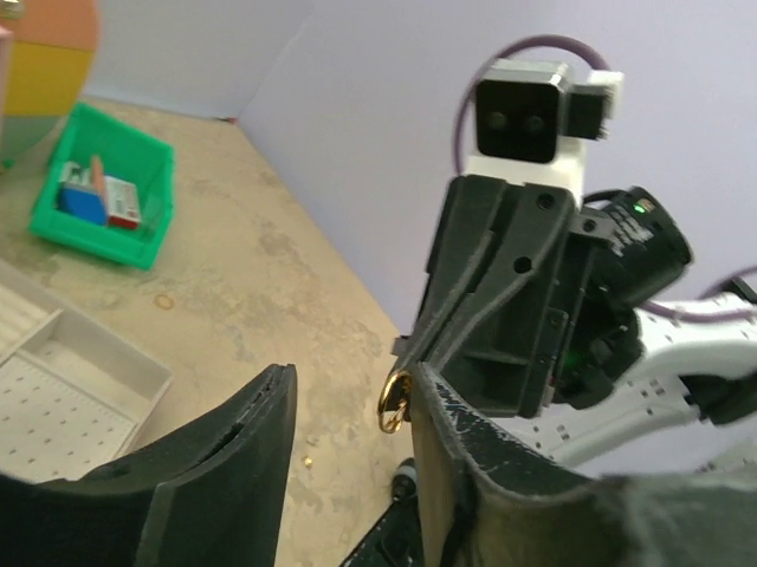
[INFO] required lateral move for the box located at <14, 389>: left
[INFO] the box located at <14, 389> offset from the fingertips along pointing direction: 97 millimetres
